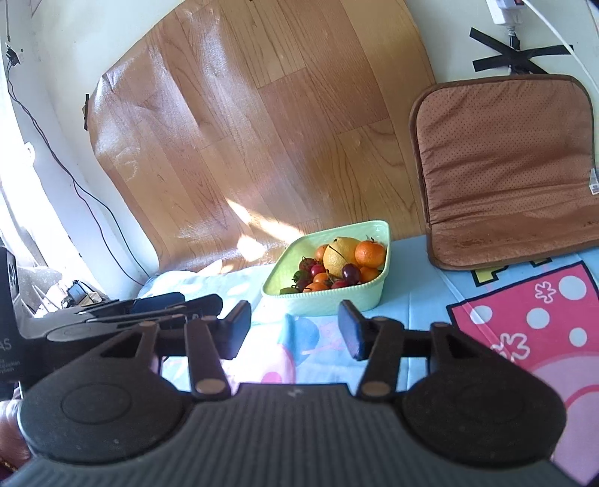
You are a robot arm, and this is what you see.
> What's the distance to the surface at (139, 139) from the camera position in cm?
54.1 cm.
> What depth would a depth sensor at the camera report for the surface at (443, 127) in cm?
35.7 cm.
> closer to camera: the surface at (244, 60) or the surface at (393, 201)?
The surface at (244, 60).
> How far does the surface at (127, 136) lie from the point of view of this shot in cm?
54.2 cm.
